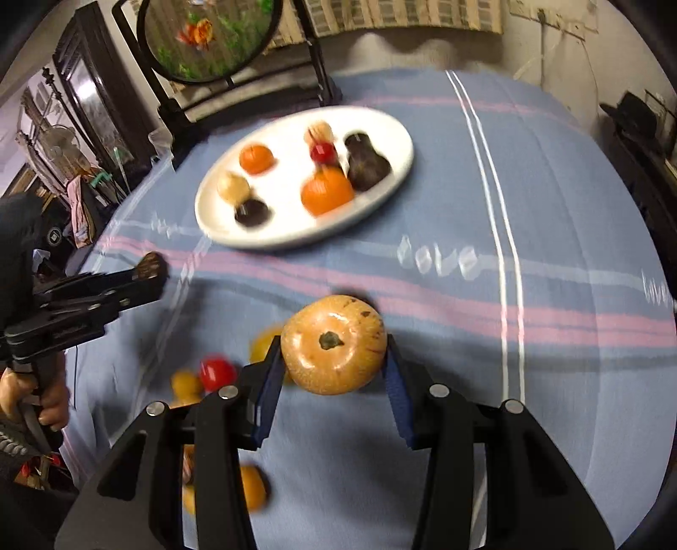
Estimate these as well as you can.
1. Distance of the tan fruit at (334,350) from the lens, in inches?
4.0
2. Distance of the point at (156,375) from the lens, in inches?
7.8
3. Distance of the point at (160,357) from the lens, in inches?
8.2
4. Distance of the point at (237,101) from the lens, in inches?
15.6
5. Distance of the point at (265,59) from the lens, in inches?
30.5
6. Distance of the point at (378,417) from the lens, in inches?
5.6
